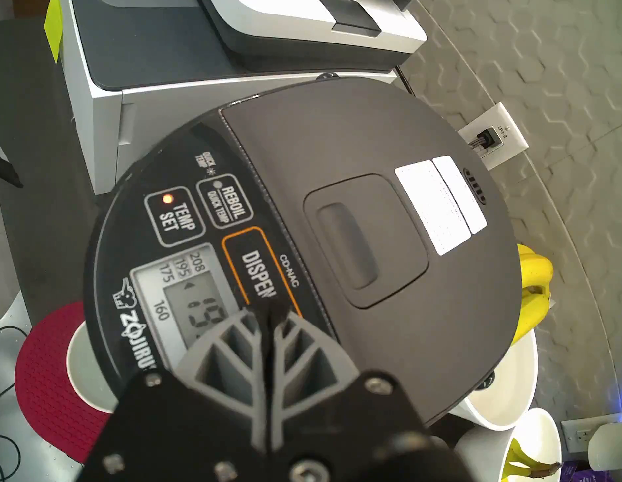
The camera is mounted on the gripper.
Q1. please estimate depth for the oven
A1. I can't spot any oven.

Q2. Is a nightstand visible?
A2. No

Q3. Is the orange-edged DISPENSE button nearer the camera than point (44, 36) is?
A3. Yes

